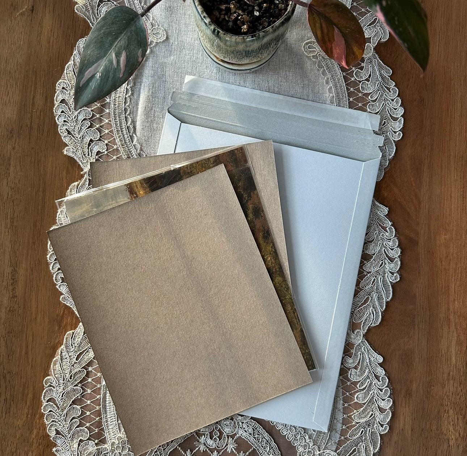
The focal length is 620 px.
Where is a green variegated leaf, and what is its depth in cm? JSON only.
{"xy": [110, 54], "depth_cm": 57.8}
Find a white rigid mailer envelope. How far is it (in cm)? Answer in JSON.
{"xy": [306, 214], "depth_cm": 68.4}
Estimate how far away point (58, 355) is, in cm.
67.6
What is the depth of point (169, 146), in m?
0.69
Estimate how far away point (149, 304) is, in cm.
66.0
